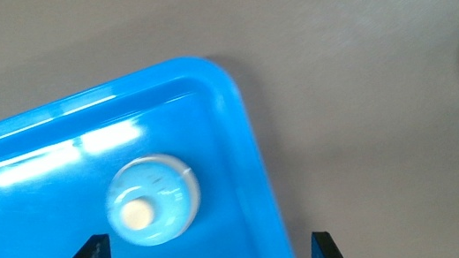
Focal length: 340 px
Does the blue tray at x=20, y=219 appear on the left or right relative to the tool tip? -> left
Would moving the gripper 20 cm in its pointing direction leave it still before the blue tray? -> no
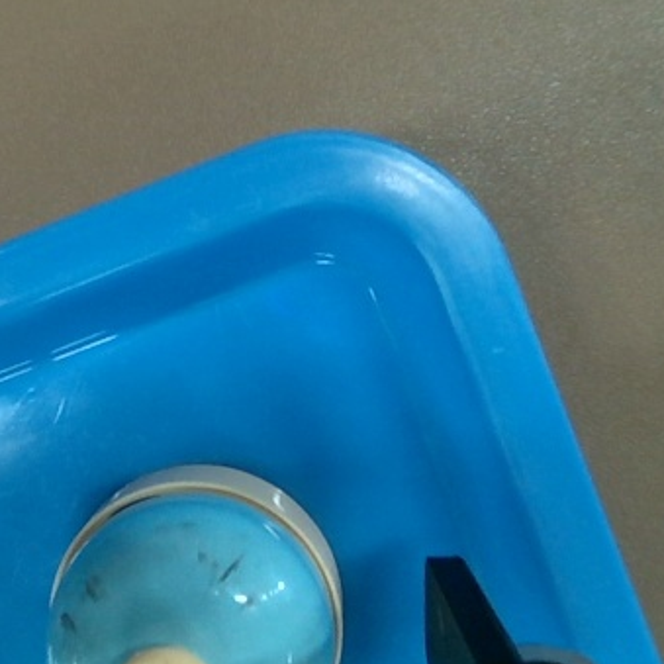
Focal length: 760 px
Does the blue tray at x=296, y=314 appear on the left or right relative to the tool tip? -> right
